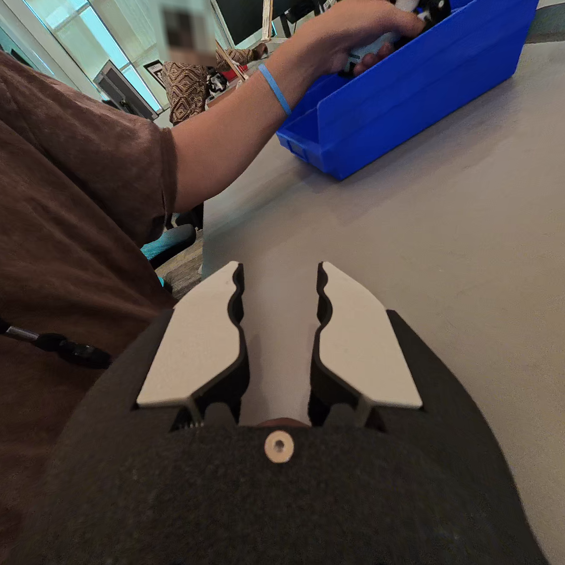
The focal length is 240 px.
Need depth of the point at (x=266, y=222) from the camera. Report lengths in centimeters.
around 35.8 cm
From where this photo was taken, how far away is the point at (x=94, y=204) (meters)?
around 0.274 m
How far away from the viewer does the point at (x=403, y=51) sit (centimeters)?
around 25.1 cm
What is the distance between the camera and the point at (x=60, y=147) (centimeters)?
around 25.6 cm
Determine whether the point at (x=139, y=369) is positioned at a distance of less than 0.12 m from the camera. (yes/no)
yes
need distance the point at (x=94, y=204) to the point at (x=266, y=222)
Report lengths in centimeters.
around 21.0 cm
